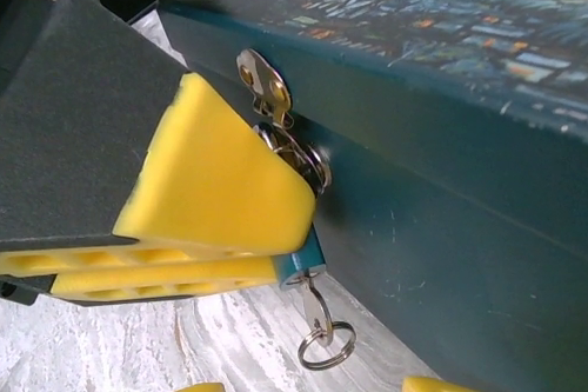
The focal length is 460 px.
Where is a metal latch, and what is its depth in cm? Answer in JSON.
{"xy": [266, 85], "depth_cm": 9.9}
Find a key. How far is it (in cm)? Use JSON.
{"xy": [307, 293], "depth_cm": 10.9}
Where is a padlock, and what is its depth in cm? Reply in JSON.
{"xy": [305, 258], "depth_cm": 10.3}
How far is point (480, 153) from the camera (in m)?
0.059
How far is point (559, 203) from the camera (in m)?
0.053
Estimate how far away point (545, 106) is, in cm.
5.0
